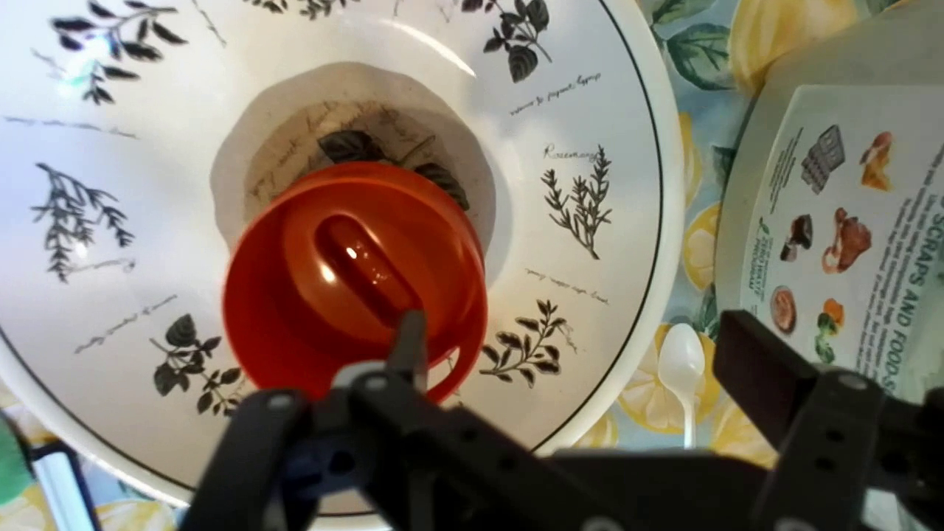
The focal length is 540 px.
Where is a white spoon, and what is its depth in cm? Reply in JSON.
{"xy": [683, 361], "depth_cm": 34.5}
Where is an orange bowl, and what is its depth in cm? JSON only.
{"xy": [332, 273], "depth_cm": 29.6}
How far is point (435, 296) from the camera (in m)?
0.301
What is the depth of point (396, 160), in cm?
29.2
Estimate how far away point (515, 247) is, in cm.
30.8
